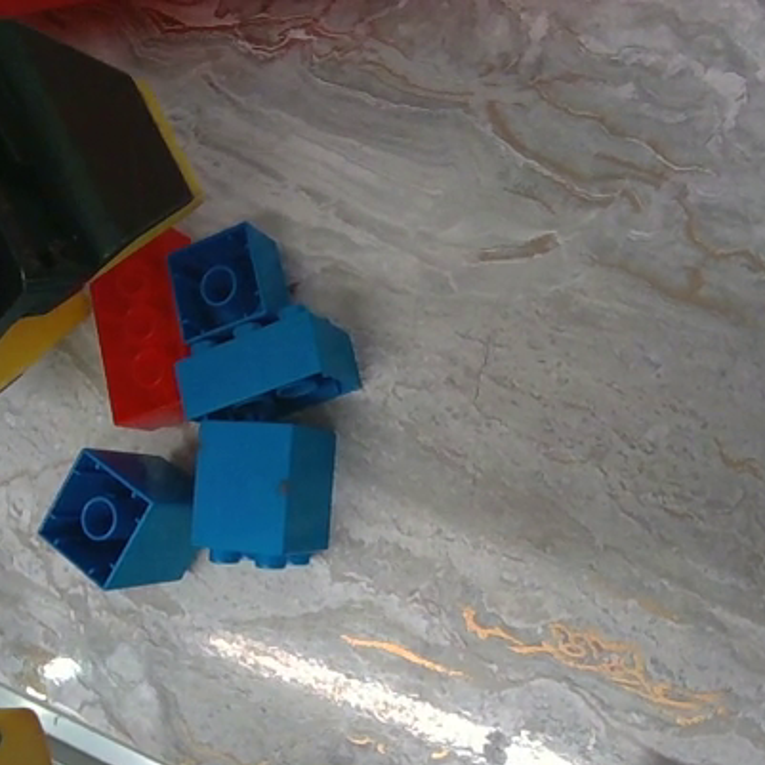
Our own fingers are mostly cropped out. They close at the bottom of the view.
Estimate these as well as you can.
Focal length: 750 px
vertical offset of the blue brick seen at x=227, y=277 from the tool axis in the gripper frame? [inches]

Shift 0.9 in up.

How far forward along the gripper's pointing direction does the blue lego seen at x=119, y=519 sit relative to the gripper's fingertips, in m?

Around 0.125 m forward.

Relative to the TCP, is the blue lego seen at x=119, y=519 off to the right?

Nope.

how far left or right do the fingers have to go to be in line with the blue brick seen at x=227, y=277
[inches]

I'd say 2.3 in to the left.

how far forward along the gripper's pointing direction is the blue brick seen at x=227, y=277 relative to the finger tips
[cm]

About 17.5 cm along the axis.

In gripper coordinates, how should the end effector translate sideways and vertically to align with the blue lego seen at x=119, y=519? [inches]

It's 3.4 in to the left and 1.6 in down in the gripper's frame.

